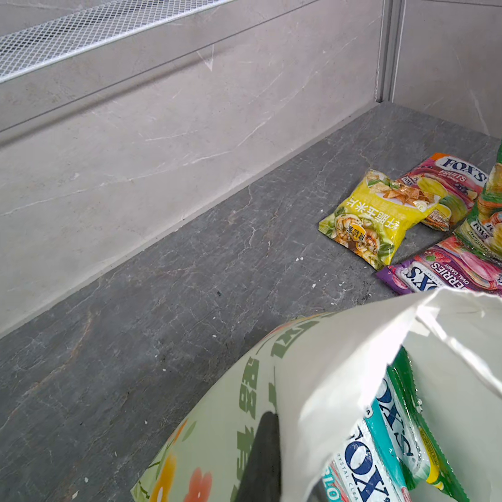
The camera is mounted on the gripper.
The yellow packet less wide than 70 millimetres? No
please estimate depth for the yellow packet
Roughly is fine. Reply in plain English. It's 453 millimetres away.
